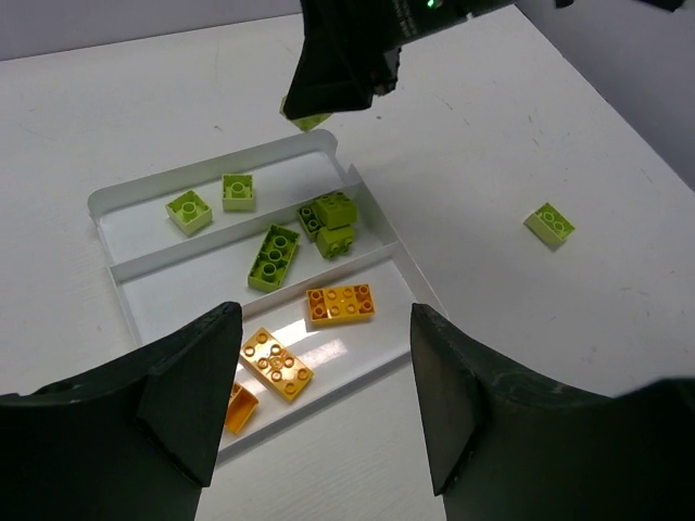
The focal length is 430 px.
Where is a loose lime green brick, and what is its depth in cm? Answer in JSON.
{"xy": [550, 221], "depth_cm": 50.7}
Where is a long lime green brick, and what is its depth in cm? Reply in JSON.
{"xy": [275, 257], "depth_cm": 43.1}
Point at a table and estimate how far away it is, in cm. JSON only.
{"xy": [543, 109], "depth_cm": 63.4}
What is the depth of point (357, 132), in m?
0.540
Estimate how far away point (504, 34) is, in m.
0.702
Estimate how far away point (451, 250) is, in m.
0.488
